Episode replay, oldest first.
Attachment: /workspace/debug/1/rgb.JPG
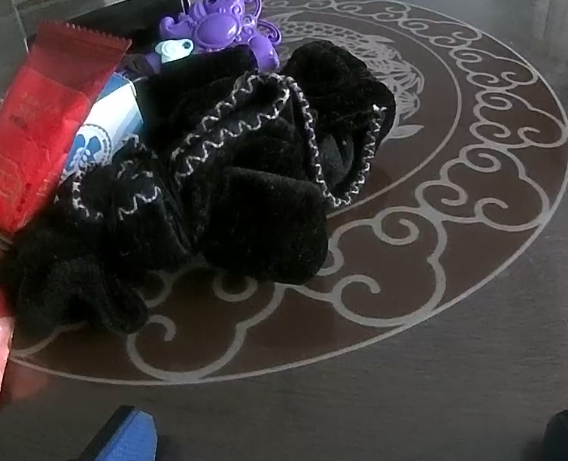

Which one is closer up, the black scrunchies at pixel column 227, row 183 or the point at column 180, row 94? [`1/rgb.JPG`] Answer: black scrunchies at pixel column 227, row 183
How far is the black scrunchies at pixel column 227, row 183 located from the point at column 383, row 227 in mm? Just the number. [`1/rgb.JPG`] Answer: 62
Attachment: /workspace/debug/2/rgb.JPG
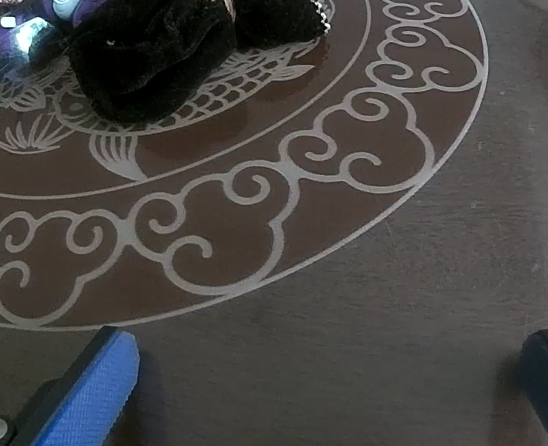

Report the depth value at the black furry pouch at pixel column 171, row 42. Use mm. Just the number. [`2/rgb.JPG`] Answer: 146
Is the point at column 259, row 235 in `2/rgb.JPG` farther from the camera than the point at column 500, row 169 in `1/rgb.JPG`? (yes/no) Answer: No
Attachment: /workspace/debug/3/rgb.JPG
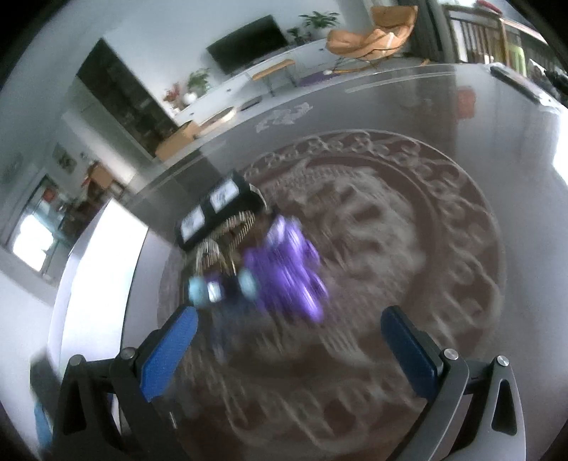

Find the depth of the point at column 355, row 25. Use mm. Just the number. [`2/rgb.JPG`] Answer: 190
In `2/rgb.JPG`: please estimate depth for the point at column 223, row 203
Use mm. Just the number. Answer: 141
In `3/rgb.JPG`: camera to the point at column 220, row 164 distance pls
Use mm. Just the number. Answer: 350
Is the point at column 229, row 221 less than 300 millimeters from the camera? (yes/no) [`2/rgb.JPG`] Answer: Yes
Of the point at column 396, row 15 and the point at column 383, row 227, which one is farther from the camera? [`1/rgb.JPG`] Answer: point at column 396, row 15
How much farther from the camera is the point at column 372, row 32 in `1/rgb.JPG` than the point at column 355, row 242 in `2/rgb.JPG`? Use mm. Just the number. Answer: 140
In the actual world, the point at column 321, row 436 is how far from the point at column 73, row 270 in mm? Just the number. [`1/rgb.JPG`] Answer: 75
